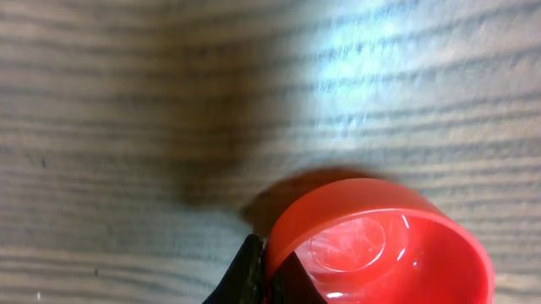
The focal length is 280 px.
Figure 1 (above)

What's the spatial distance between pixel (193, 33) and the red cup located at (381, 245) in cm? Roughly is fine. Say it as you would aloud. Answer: ten centimetres
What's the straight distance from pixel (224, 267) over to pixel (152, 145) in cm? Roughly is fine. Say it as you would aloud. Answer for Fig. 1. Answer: five centimetres
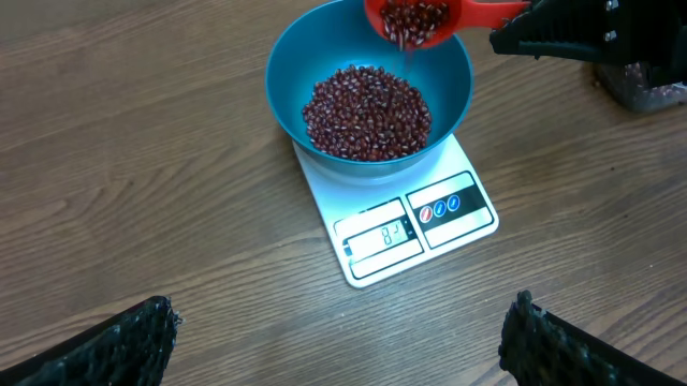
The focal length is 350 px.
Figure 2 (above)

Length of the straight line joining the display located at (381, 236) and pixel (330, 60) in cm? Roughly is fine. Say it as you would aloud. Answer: eighteen centimetres
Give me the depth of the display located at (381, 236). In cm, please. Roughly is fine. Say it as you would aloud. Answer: thirty-two centimetres
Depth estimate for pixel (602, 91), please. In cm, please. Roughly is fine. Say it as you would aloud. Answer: thirty-nine centimetres
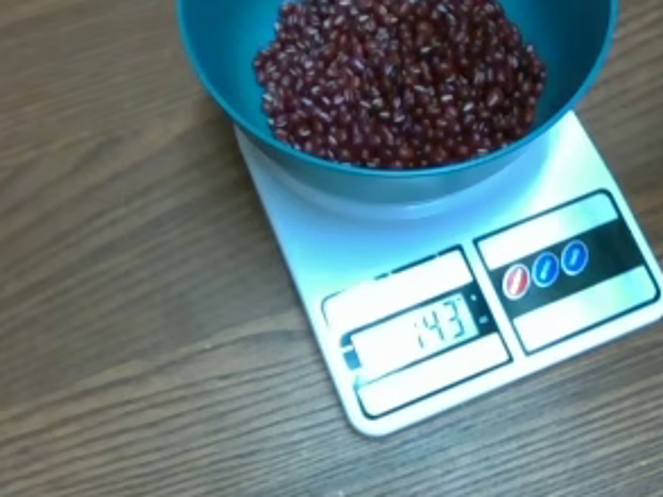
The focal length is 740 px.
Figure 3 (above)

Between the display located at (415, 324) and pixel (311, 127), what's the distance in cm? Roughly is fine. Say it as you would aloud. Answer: ten centimetres
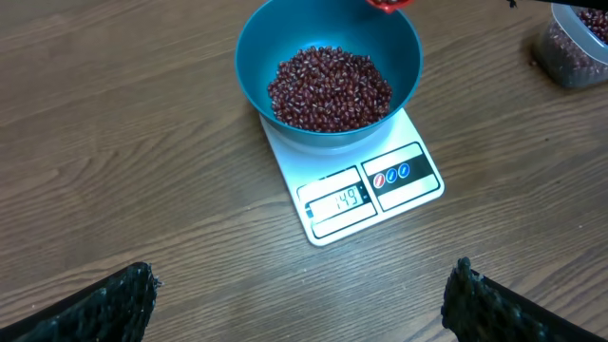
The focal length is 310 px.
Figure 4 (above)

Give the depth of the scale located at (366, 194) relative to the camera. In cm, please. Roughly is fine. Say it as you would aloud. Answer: thirty-two centimetres
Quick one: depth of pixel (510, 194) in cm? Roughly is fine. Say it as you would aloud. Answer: thirty-three centimetres
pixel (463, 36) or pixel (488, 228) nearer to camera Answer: pixel (488, 228)
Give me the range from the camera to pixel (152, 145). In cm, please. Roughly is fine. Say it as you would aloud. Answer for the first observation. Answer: nine centimetres
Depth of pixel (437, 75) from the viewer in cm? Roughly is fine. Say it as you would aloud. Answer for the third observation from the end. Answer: thirty-three centimetres
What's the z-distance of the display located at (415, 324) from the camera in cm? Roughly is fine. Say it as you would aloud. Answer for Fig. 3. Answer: thirty-two centimetres
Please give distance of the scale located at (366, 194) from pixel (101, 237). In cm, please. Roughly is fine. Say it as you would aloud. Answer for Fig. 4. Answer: twenty-nine centimetres
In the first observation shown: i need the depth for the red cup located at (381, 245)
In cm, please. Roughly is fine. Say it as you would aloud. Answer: ten centimetres
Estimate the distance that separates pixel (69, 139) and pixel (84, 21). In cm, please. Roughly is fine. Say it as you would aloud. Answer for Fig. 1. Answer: four centimetres
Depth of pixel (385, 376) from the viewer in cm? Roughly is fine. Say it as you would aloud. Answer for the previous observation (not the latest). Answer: thirty-one centimetres
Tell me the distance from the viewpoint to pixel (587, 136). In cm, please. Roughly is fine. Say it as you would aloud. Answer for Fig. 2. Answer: thirty-seven centimetres
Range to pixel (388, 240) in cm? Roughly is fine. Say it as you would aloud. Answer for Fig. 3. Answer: thirty-three centimetres
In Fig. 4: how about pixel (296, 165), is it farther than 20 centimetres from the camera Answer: yes
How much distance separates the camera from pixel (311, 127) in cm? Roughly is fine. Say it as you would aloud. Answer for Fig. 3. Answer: thirty-two centimetres
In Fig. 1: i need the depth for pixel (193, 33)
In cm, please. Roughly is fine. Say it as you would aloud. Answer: eight centimetres
